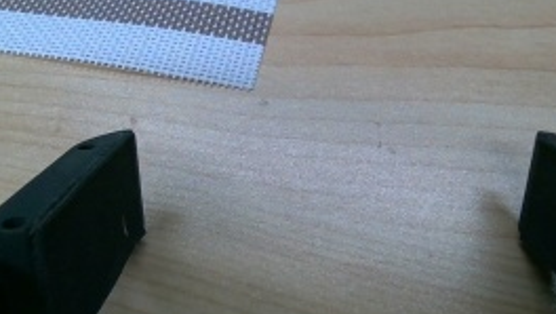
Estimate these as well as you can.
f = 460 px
Tell me how far it is between the spot at pixel <100, 211> and the spot at pixel <38, 123>. In inches, please. Round it.
2 in.
Which is farther away in this picture, the spot at pixel <100, 211> or the spot at pixel <112, 121>?
The spot at pixel <112, 121>.
What's the depth of the spot at pixel <38, 123> in this frame? In inches, please. Round it.
5 in.
Is the spot at pixel <1, 213> less than 3.7 in out from the lens?
Yep.
How far does the spot at pixel <125, 140> lie from the point of view of this shot? In inches, please. Round it.
3 in.
What is the depth value of the spot at pixel <30, 161>? In inches, please. Round it.
4 in.
How far back from the lens is the spot at pixel <430, 116>? In inches, please. Round it.
5 in.
Let me check the distance from the spot at pixel <1, 213> to the spot at pixel <430, 116>. In inches, please. Round it.
4 in.
